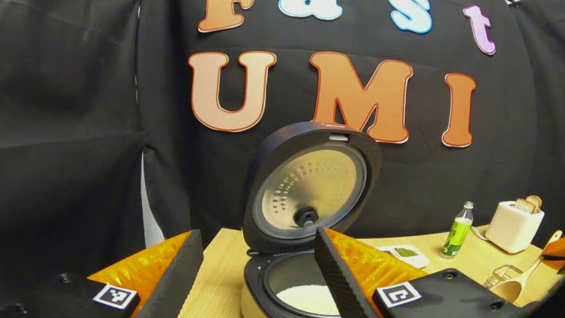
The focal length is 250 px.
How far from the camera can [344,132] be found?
1.067 ft

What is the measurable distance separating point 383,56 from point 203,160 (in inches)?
30.29

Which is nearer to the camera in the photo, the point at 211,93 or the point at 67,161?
the point at 67,161

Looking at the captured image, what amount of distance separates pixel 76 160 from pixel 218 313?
58.4 centimetres

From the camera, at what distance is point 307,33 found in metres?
0.717

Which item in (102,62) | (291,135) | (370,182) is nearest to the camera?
(291,135)

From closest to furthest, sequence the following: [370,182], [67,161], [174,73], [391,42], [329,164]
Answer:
[329,164] → [370,182] → [67,161] → [391,42] → [174,73]

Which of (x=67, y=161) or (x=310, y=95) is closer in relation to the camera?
(x=67, y=161)

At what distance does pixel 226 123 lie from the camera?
803mm

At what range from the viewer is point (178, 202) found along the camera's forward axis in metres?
0.938

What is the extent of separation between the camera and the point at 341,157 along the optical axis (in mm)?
367

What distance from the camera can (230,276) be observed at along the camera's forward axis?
20.88 inches

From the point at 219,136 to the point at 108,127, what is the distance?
0.396 m

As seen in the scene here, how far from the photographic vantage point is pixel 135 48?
74.9cm

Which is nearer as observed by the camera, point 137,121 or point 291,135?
point 291,135

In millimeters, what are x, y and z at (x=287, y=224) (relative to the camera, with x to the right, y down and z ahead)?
(10, 125, 395)

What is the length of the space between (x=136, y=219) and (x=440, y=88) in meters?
1.287

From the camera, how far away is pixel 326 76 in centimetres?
72.9

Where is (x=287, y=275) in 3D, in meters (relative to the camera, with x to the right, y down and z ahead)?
(0.015, 0.243, 0.398)

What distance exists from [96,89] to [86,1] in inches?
13.87

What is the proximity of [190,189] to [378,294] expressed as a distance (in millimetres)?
962

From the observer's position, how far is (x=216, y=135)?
0.828 metres

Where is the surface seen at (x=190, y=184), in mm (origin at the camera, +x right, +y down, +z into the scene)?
(-370, 125, 933)
